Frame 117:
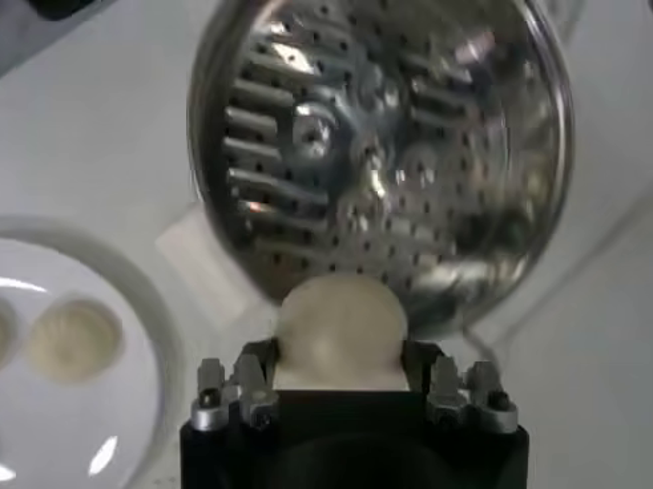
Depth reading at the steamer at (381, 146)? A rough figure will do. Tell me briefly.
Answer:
Maybe 38 cm.
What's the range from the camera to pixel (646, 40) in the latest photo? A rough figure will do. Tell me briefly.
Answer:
61 cm, roughly.
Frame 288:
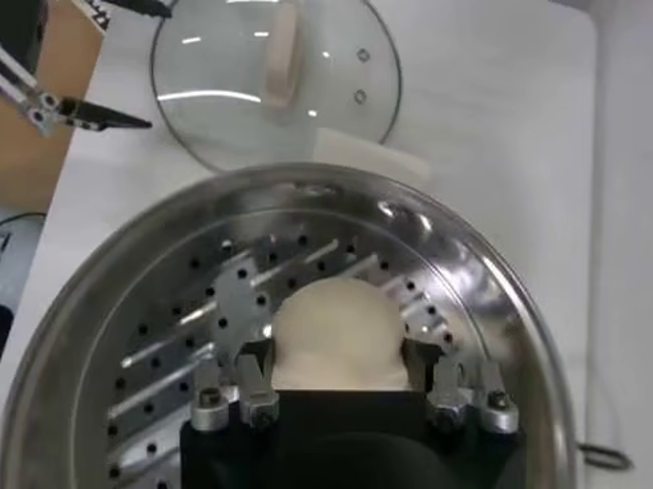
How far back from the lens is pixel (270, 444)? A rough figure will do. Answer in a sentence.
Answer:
It's 14 cm away.
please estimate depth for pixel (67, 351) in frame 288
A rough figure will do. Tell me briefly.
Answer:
Maybe 23 cm.
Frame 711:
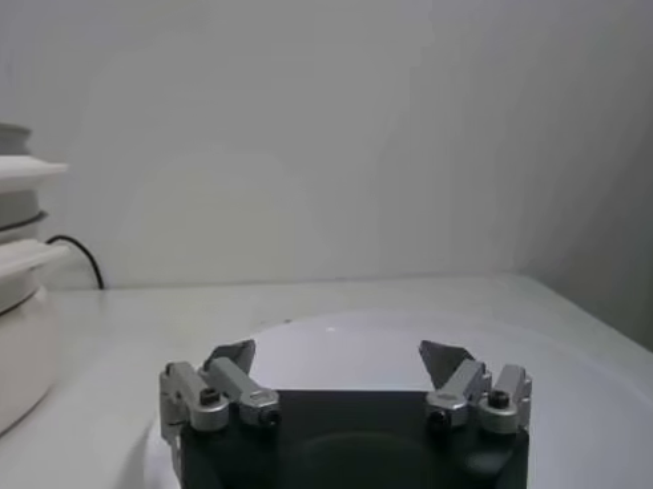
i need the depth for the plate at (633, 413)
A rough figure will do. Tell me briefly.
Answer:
Close to 28 cm.
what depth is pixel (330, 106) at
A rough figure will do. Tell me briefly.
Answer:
Around 58 cm.
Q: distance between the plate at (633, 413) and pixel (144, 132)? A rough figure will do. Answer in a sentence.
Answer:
It's about 61 cm.
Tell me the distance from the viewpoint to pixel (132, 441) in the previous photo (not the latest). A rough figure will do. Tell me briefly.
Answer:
Roughly 27 cm from the viewpoint.
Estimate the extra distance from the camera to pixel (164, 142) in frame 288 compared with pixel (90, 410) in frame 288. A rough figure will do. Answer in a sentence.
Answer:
It's 20 cm farther away.
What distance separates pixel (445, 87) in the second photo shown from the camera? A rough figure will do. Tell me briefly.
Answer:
53 cm from the camera.
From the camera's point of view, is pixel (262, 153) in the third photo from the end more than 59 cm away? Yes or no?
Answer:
no
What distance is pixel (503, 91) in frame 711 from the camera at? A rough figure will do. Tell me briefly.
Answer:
Roughly 58 cm from the viewpoint.
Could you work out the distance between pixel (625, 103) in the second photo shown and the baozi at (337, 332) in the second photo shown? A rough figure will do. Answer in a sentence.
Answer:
It comes to 51 cm.
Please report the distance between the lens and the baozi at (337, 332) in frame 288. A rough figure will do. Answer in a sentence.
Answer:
I'd estimate 22 cm.
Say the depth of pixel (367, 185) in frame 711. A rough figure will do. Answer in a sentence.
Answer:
I'd say 61 cm.
